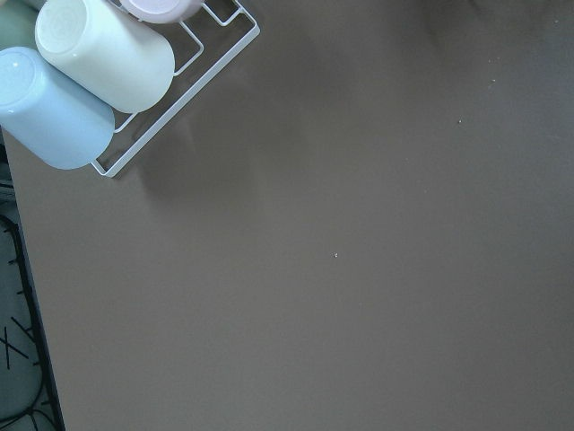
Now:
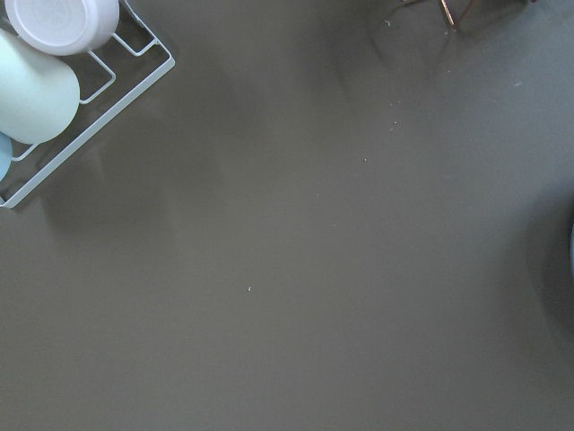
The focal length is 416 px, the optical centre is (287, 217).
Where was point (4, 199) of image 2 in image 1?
[104, 169]
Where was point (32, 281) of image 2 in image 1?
[132, 245]
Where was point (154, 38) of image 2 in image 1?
[240, 6]
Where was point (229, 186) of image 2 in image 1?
[314, 153]
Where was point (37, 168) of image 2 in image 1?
[133, 140]
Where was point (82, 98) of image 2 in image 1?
[175, 69]
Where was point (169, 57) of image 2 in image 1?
[254, 24]
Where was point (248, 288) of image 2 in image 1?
[334, 256]
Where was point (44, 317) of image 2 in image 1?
[143, 279]
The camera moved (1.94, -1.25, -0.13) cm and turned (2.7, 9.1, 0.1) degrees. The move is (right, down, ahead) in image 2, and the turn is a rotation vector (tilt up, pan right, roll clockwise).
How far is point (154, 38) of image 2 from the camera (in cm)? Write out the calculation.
Same point in image 1: (240, 6)
Lens distortion: small
Corrected for the turn = (240, 6) rotated by (-2.7, -9.1, -0.1) degrees = (173, 24)
Parallax in x = 173 - 154 = 19 px
Pixels from centre = 173 - 287 = -114 px
Depth = (focal length * move right - pixels from centre * move ahead) / parallax = (416 * 1.94 - (-114) * (-0.13)) / 19 = (807.04 - 14.82) / 19 = 792.22 / 19 = 41.7 cm
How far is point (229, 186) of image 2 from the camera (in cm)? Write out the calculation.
Same point in image 1: (314, 153)
Lens distortion: small
Corrected for the turn = (314, 153) rotated by (-2.7, -9.1, -0.1) degrees = (248, 173)
Parallax in x = 248 - 229 = 19 px
Pixels from centre = 248 - 287 = -39 px
Depth = (focal length * move right - pixels from centre * move ahead) / parallax = (416 * 1.94 - (-39) * (-0.13)) / 19 = (807.04 - 5.07) / 19 = 801.97 / 19 = 42.2 cm
